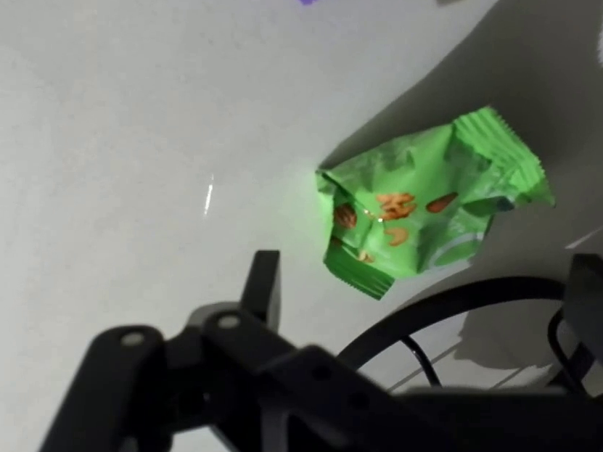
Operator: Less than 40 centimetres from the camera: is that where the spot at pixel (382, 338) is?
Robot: Yep.
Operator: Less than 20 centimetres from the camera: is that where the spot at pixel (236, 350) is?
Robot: Yep.
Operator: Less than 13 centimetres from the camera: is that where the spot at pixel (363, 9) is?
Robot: Nope.
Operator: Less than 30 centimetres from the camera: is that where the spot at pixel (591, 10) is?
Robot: Yep.
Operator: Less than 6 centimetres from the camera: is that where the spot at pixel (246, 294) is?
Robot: Nope.
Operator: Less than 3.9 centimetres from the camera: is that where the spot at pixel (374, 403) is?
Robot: Nope.
